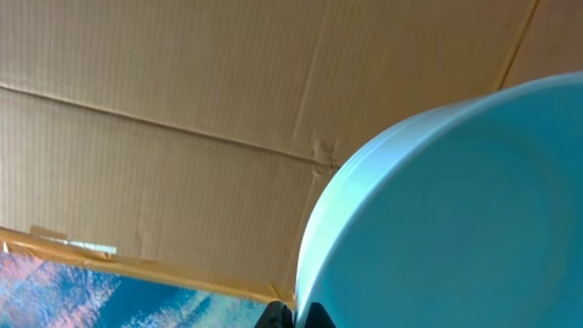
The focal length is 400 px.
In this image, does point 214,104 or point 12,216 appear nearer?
point 214,104

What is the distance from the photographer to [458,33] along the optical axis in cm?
44.2

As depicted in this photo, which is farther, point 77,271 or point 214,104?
point 77,271

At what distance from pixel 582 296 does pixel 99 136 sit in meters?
0.487

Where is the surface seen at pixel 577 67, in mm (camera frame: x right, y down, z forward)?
(248, -83, 346)

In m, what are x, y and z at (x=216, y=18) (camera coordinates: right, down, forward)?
(-0.082, -0.157, 0.437)

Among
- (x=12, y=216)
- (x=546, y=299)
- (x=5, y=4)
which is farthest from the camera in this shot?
(x=12, y=216)

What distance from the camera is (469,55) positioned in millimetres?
450

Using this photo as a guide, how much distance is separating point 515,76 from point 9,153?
60.3cm

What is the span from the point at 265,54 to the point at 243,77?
3.6 centimetres

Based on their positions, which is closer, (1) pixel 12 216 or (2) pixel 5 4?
(2) pixel 5 4

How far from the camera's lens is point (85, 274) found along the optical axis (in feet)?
1.826

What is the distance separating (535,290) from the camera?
0.143 m

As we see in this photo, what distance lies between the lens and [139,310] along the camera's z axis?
22.74 inches

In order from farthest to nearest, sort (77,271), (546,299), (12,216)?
(77,271)
(12,216)
(546,299)

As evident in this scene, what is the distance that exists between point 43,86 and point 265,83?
256 mm

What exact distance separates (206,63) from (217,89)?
32 millimetres

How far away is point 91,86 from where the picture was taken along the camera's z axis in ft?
1.511

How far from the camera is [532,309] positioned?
0.143 meters

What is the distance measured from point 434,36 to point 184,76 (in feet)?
0.928

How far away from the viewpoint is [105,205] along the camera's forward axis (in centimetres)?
51.3

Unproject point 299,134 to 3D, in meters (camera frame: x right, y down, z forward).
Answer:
(0.009, -0.036, 0.482)

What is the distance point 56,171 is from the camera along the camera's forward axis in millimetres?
497
